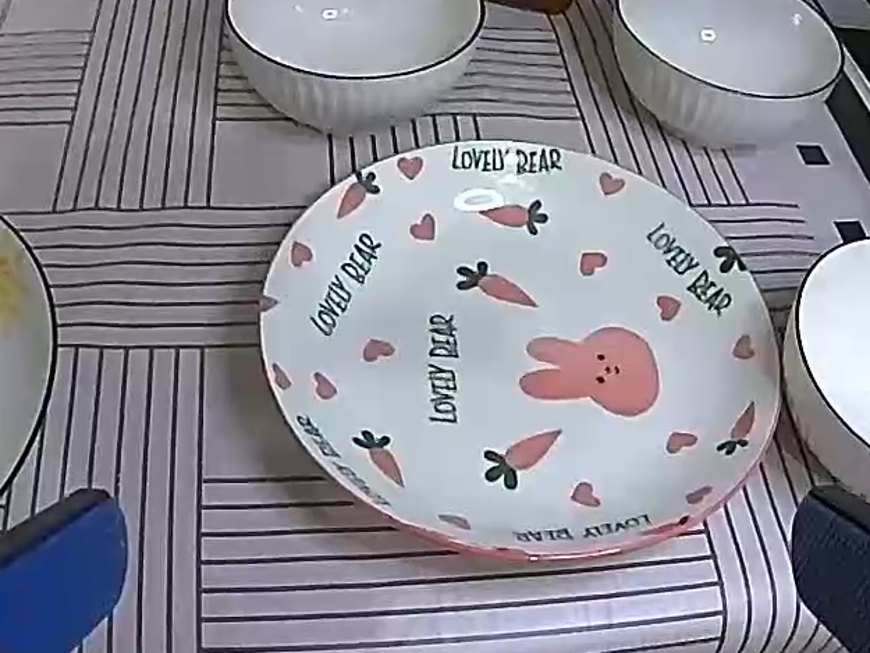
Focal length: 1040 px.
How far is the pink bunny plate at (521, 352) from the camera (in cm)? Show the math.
Physical size ≈ 19.4 cm
Opposite edges: (260, 341), (778, 361)
Size in pixels = √((778 − 260)² + (361 − 341)²) = 518 px
Depth = focal length × physical size ÷ size in pixels = 1040 × 19.4 ÷ 518 = 38.9 cm
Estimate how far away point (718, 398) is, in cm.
38.4
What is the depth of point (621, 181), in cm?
45.1
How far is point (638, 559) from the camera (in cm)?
35.2
